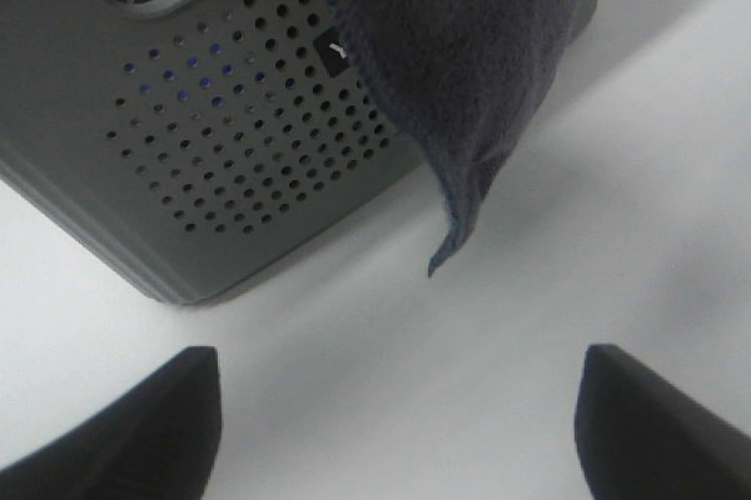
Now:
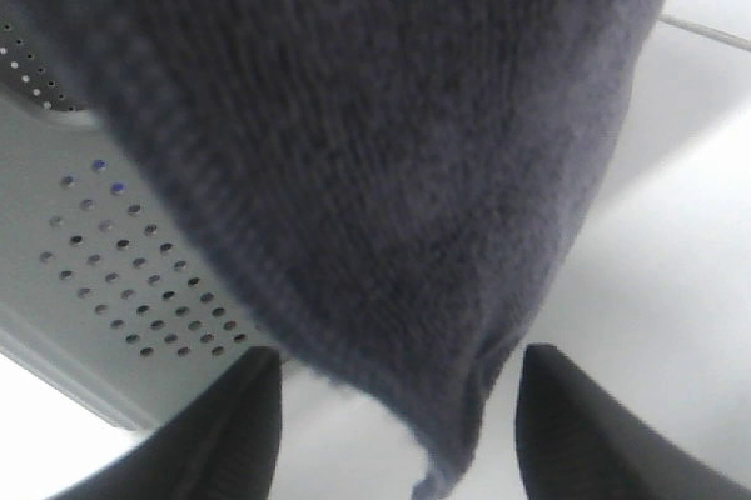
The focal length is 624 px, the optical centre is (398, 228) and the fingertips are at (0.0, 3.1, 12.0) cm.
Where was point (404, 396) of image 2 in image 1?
[433, 146]
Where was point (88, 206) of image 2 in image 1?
[170, 90]
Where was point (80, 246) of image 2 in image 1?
[158, 132]
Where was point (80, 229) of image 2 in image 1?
[160, 114]
